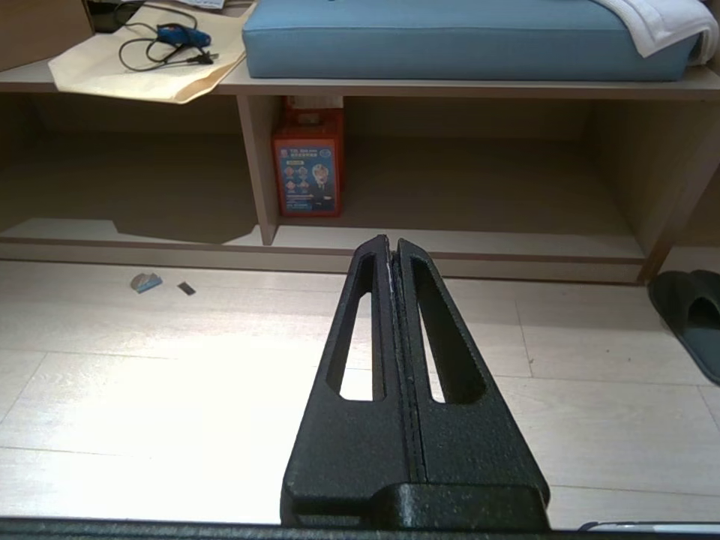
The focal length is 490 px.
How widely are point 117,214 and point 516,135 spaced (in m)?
1.06

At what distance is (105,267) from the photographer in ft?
3.65

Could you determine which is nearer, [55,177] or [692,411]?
[692,411]

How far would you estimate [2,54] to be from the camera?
0.86 metres

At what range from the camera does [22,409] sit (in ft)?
2.77

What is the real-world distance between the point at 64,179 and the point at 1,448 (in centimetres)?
71.4

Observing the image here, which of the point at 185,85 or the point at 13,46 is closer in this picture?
the point at 185,85

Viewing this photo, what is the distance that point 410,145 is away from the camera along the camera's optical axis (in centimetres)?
133.6

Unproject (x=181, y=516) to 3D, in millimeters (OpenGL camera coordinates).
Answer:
(-258, -356, -693)

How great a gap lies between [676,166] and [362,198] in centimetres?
63.6

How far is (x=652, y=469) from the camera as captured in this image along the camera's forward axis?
77.0 centimetres

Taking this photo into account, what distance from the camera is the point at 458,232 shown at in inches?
42.59

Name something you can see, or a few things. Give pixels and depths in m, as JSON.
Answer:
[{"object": "slippers", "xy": [713, 325], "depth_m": 0.938}]

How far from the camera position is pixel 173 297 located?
40.97 inches

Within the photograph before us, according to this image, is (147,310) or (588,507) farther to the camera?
(147,310)

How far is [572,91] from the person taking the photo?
31.33 inches

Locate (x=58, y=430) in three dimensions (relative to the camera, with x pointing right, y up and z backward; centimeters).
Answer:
(-51.6, -27.5, -81.4)

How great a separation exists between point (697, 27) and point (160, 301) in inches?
41.97
